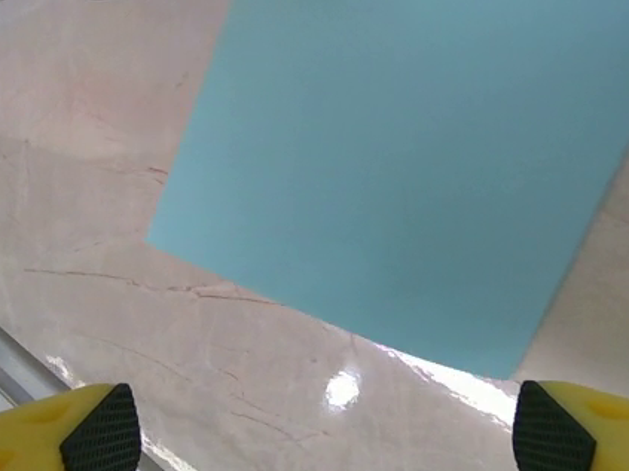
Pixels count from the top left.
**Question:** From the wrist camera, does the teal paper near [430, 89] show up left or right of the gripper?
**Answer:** It's right for the teal paper.

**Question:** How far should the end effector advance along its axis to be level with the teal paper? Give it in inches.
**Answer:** 2.1in or so.

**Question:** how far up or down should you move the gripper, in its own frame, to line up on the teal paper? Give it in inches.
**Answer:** The teal paper is 1.5in up.

